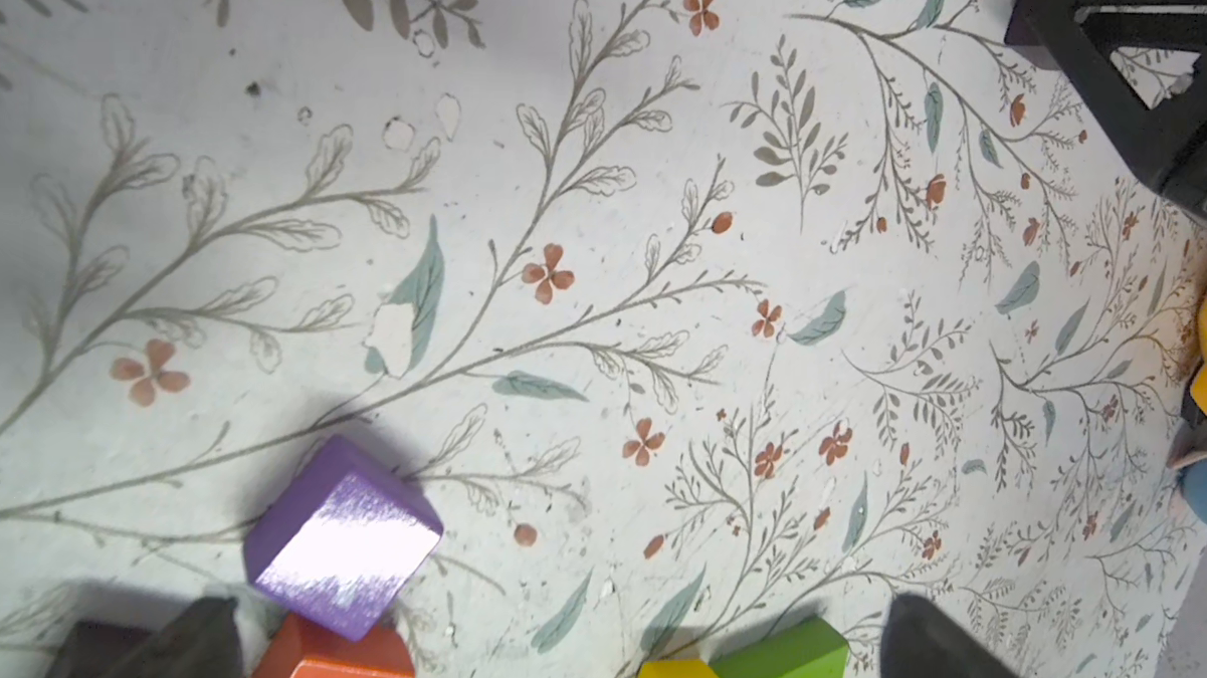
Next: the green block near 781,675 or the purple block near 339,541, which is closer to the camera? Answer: The purple block.
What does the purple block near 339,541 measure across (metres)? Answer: 0.032 m.
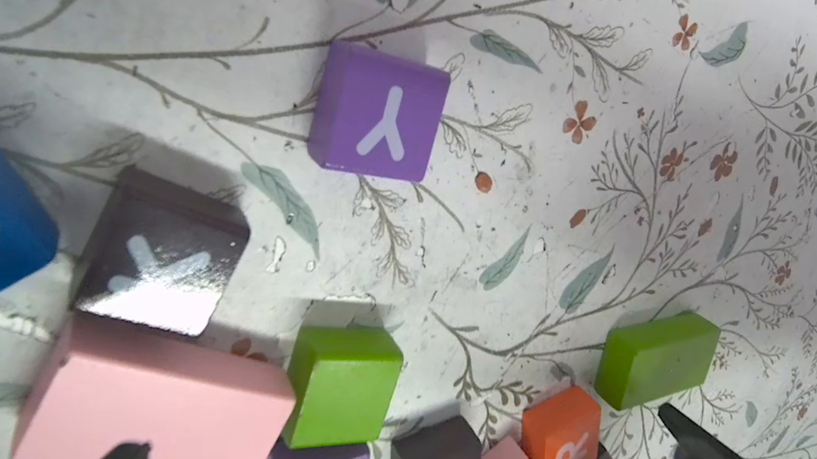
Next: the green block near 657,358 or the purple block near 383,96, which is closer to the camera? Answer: The purple block.
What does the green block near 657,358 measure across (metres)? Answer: 0.034 m.
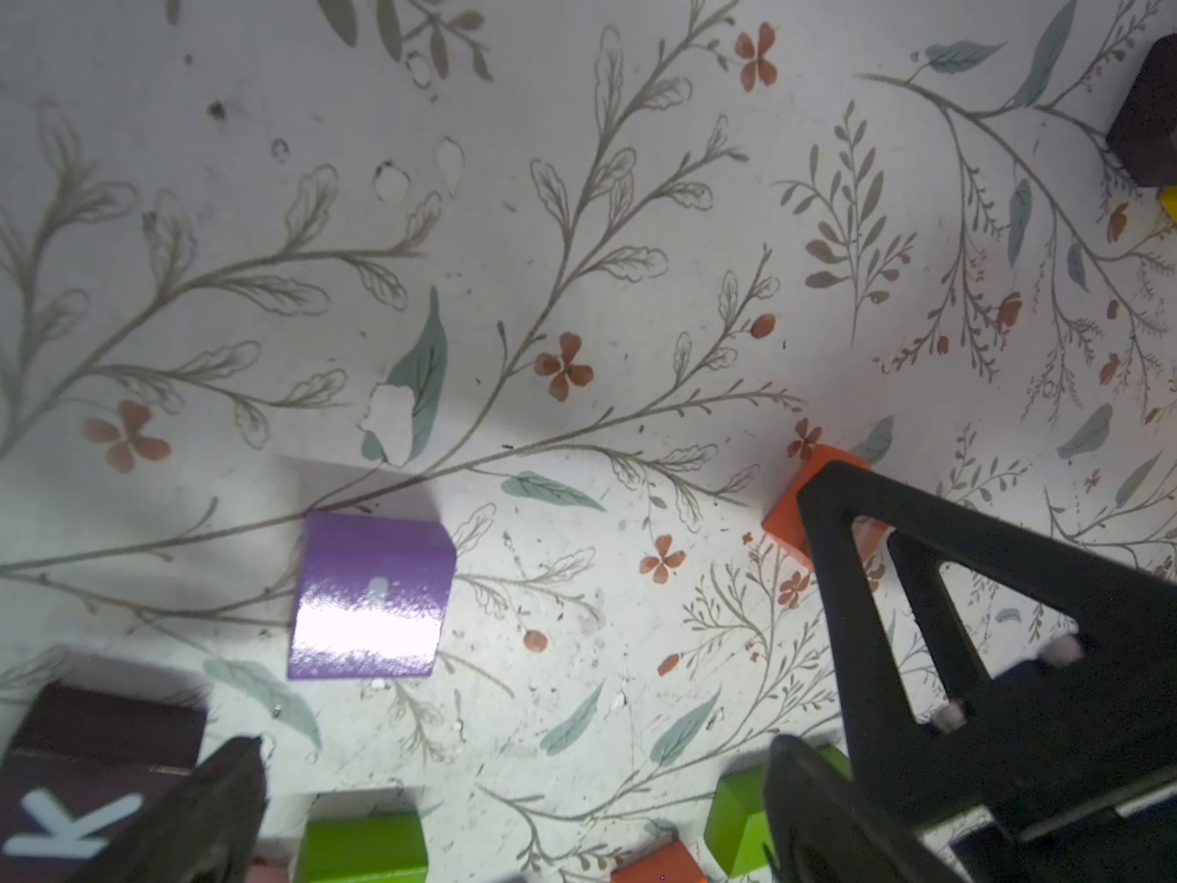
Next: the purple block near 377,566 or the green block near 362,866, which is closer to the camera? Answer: The purple block.
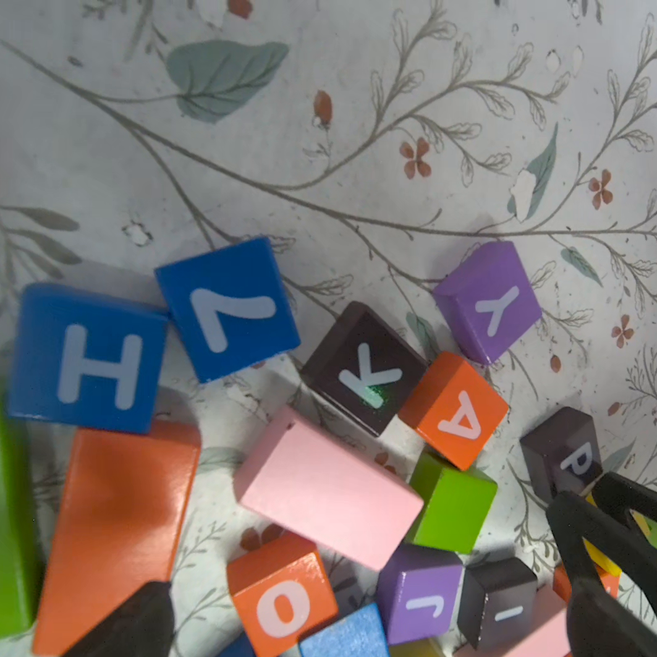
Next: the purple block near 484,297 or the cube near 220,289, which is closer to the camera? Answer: The cube.
